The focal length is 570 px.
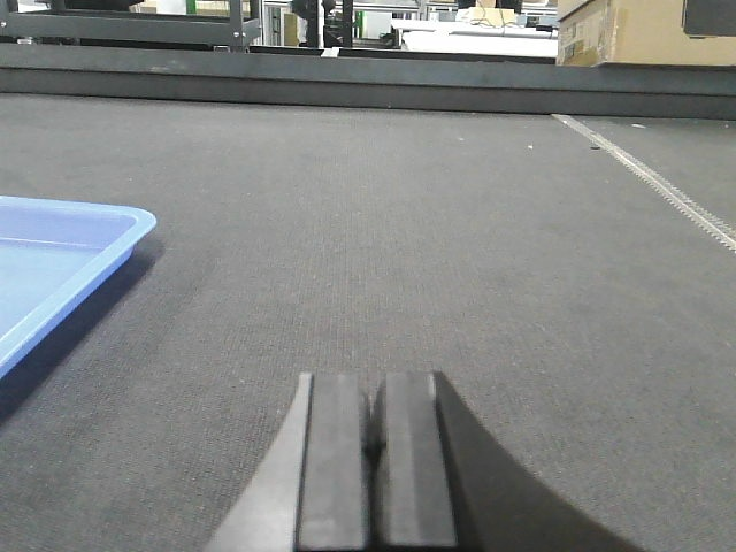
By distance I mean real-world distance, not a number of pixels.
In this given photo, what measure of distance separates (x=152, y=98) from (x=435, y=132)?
490 millimetres

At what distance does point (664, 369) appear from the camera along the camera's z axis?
13.73 inches

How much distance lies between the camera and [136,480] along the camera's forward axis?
0.26 meters

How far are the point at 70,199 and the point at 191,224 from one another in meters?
0.13

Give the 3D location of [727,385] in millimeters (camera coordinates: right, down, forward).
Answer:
(212, 77, 335)

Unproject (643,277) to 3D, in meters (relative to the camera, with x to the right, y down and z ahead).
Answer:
(0.220, 0.018, 0.454)

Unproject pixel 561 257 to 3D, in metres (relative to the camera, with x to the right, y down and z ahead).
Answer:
(0.166, 0.002, 0.485)

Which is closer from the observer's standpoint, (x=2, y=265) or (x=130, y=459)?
(x=130, y=459)

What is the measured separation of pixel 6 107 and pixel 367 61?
574 mm

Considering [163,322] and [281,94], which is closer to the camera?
[163,322]

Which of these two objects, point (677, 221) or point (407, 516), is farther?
point (677, 221)

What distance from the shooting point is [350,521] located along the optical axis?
0.247 ft

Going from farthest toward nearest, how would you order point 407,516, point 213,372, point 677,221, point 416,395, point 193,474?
point 677,221 > point 213,372 > point 193,474 > point 416,395 > point 407,516

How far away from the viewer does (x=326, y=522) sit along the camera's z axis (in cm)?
7.5

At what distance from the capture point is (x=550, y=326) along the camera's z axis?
0.39 meters

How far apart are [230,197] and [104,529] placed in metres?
0.39

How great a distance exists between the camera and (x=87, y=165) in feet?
2.13

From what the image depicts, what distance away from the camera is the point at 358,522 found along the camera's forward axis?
7.5 centimetres

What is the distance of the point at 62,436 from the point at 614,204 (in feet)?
1.77

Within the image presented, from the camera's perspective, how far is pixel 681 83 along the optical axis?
2.986 ft

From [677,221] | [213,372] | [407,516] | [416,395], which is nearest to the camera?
[407,516]

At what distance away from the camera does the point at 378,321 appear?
1.275 feet

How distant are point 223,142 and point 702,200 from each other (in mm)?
577
